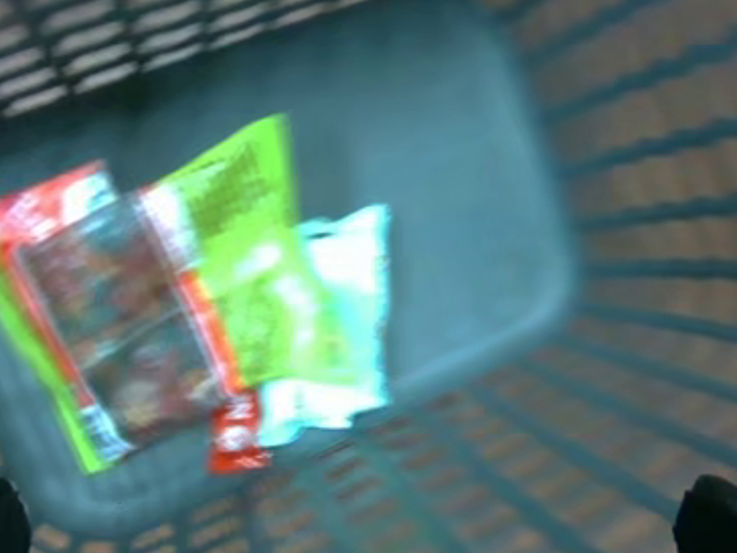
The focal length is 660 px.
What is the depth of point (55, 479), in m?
0.35
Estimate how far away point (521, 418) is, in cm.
33.8
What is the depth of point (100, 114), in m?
0.35
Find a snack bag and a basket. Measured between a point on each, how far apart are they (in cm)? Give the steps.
Snack bag: at (221, 205), depth ≈ 33.9 cm
Basket: at (652, 106), depth ≈ 32.4 cm
Offset in the image plane ≈ 22.1 cm
Depth offset = 33.9 - 32.4 = 1.5 cm
Distance = √(offset in the image plane² + depth offset²) = √(22.1² + 1.5²) = 22.2 cm
